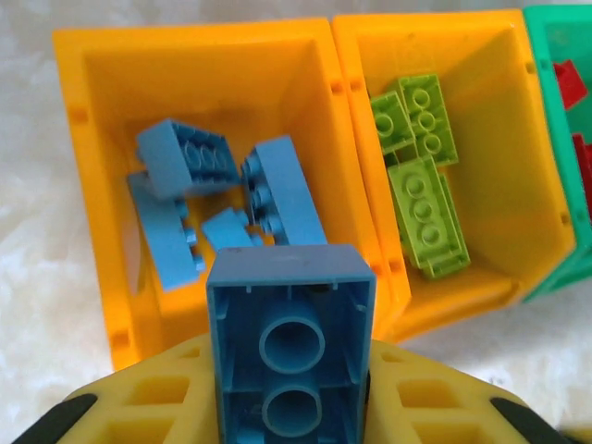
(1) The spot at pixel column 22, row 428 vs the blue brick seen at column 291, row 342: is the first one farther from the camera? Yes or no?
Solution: yes
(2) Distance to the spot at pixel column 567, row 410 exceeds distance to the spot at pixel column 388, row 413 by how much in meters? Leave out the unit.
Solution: 0.236
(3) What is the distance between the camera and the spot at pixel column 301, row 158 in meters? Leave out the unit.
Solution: 0.219
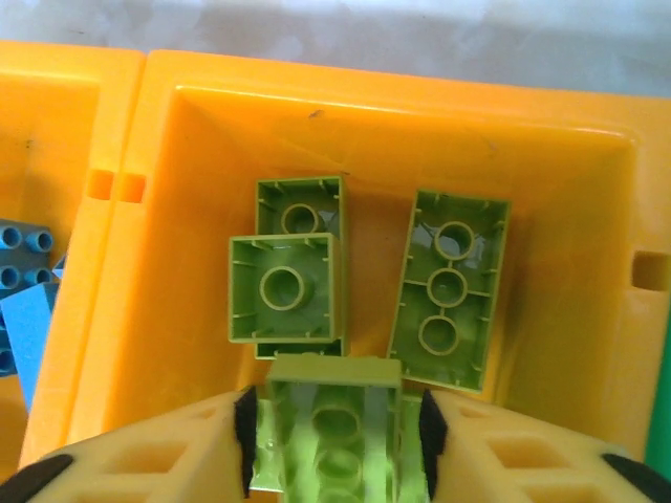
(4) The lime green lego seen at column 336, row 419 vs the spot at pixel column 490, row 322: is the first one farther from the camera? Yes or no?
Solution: no
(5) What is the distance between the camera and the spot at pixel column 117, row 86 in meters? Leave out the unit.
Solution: 0.099
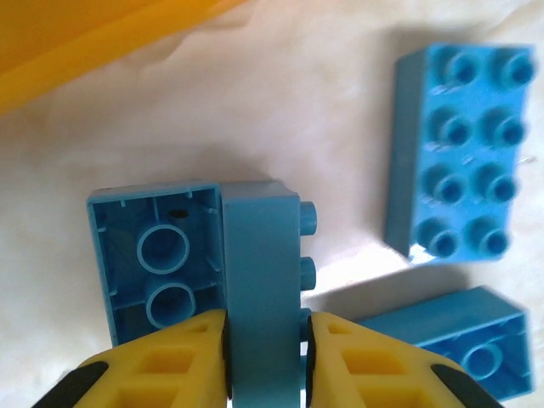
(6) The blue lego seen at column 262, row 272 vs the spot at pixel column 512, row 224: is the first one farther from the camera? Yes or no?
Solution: no
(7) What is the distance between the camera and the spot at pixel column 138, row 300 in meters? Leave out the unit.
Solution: 0.099
